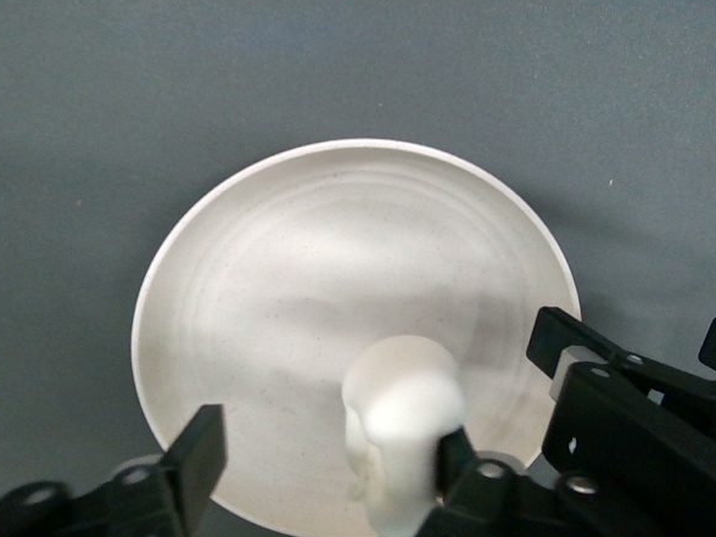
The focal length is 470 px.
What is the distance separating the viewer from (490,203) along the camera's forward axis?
7.77 inches

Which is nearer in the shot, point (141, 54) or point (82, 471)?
point (141, 54)

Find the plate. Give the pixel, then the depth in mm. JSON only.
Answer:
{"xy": [330, 296], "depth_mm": 223}

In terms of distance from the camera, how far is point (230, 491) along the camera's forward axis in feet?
0.73

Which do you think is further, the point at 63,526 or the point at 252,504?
the point at 252,504

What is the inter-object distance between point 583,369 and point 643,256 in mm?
132

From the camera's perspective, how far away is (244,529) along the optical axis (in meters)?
0.27

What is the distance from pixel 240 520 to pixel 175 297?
145 mm

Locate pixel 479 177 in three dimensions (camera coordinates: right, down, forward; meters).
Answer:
(0.048, -0.036, 0.186)

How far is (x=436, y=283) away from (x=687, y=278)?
0.415 ft

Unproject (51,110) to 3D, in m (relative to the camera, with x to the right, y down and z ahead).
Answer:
(-0.129, -0.067, 0.197)

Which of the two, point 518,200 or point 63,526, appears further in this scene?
point 518,200

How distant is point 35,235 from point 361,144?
0.15m

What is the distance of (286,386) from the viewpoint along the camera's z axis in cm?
23.3

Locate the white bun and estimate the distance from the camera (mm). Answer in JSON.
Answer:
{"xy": [403, 436], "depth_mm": 132}

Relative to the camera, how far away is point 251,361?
0.744 feet

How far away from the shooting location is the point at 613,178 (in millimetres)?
215

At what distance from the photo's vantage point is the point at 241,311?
219mm

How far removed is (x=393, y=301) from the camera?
0.737 ft
